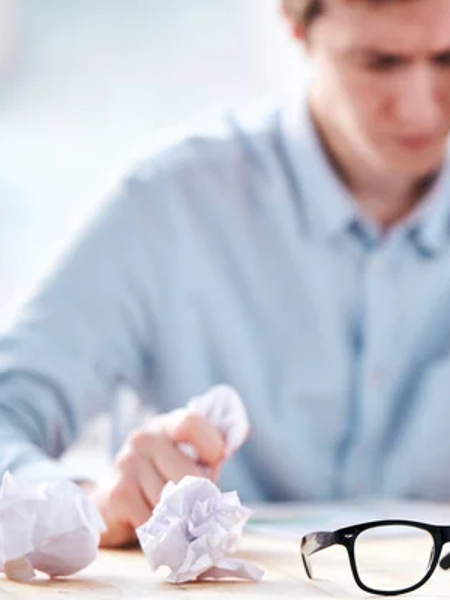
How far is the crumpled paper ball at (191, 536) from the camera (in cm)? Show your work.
Edge pixels: (136, 530), (262, 576)
Actual size: about 9.4 cm
Apparent size = sqrt((262 - 136)^2 + (576 - 530)^2) = 134 px
Focal length: about 2390 px
Distance from the camera = focal length * actual size / apparent size = 2390 * 9.4 / 134 = 167.7 cm
